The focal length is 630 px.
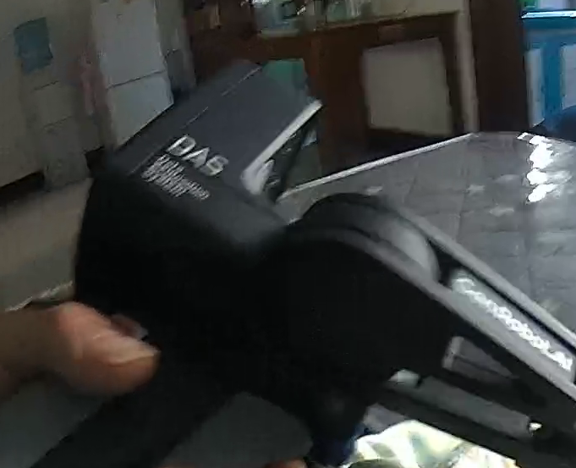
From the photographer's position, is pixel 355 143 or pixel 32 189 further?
pixel 32 189

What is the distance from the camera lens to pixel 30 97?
14.909 ft

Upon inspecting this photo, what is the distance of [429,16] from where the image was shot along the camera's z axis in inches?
107.25

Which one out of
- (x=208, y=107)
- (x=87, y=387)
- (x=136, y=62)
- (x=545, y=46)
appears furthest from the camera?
(x=136, y=62)

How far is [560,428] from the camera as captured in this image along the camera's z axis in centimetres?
14.4

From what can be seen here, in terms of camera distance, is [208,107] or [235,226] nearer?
[235,226]

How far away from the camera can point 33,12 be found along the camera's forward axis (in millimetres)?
4441

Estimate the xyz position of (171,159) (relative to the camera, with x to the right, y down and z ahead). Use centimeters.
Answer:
(-2.9, -1.9, 15.6)

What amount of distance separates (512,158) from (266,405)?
1.948 feet

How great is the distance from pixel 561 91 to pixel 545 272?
3.357 m

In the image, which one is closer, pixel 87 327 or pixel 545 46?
pixel 87 327

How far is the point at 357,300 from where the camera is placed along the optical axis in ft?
0.448

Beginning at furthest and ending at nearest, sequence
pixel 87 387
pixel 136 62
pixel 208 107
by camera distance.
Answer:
pixel 136 62, pixel 208 107, pixel 87 387

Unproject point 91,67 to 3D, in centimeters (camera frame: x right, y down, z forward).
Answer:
(-152.2, -130.4, 456.1)

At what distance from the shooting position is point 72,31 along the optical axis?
15.096 ft

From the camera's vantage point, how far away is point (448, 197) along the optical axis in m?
0.591

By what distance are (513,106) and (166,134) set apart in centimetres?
290.4

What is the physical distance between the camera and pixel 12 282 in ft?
10.215

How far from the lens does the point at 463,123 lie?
289.1 centimetres

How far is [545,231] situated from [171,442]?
40.7 centimetres

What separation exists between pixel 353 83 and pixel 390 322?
328.7 cm

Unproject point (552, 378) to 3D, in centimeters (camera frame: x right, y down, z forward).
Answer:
(6.3, 3.4, 13.9)

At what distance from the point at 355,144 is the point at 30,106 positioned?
2660 mm
